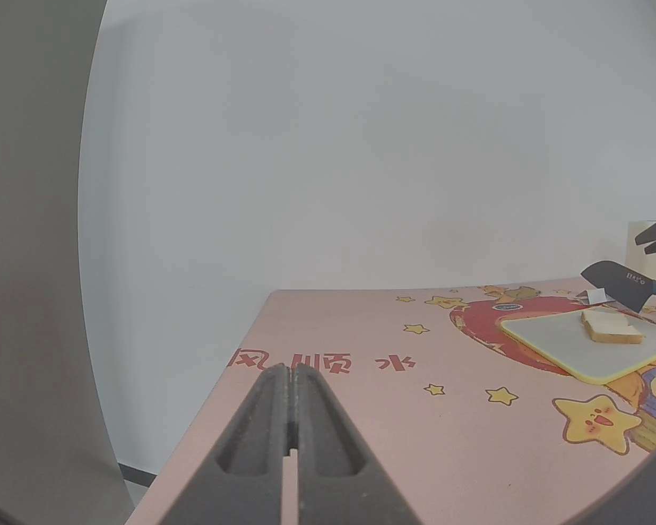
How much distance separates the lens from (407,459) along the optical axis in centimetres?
14.4

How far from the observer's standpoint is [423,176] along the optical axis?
58.7 centimetres

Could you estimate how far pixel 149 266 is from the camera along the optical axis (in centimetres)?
55.7

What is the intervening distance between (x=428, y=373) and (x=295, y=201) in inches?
16.84

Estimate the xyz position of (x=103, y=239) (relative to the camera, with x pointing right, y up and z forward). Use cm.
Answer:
(-53.9, 4.2, 53.8)

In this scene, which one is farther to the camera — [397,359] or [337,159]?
[337,159]

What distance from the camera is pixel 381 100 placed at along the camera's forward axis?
0.557 metres

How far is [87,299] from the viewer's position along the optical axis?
0.551 m

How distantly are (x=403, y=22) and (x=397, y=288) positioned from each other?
643 millimetres

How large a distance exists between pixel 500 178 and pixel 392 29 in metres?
0.441

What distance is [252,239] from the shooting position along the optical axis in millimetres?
571

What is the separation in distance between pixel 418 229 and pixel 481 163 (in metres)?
0.228

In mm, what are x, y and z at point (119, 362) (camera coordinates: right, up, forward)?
(-522, -276, 578)

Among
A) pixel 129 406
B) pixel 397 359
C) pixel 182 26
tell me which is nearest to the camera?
pixel 397 359

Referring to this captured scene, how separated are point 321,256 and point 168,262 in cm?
34.3

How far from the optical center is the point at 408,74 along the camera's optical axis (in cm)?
55.1

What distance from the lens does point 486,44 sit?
55.2 cm

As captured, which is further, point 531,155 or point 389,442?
point 531,155

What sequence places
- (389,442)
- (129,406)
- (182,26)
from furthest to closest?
(129,406)
(182,26)
(389,442)

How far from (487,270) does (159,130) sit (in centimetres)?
83.6

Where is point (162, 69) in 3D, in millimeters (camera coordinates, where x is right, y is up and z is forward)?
(-389, 464, 493)

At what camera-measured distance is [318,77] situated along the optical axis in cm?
53.7
